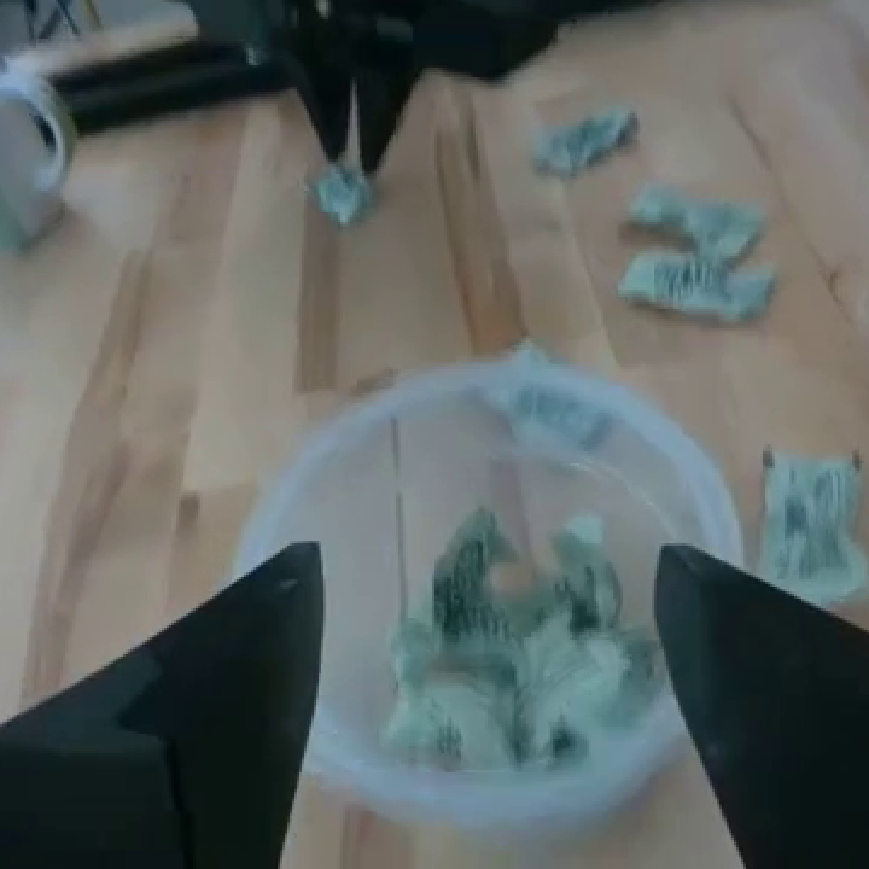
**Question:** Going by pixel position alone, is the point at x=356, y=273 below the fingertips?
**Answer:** No

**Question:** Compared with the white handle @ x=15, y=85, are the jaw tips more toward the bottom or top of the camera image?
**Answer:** Bottom

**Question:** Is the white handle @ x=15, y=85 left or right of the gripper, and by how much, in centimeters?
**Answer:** Left: 22.1 centimeters

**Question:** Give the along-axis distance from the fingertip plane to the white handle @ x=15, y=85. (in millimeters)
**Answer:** 342 millimeters

